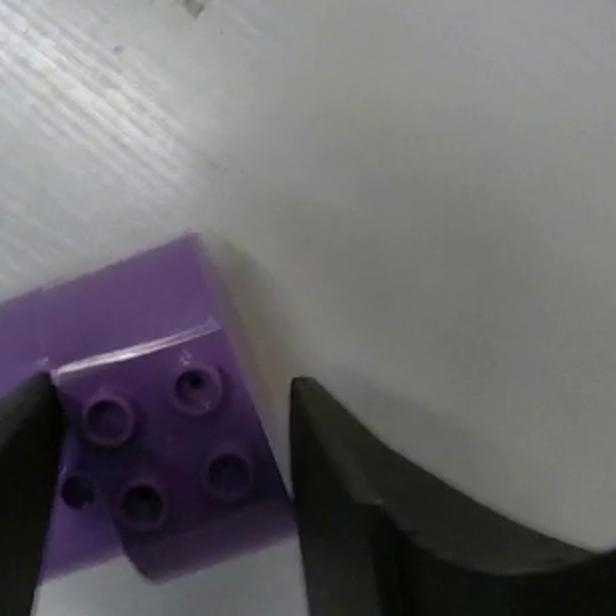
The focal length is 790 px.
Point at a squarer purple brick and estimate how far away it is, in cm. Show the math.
Pixel: (171, 482)
Endpoints: (54, 286), (159, 578)
Apparent span = √((159 − 54)² + (578 − 286)²) = 310 px
True span ≈ 5.8 cm
Depth = focal length × true span ÷ apparent span = 790 × 5.8 ÷ 310 = 14.8 cm
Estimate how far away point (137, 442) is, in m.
0.137
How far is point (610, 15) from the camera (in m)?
0.167
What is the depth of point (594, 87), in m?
0.169
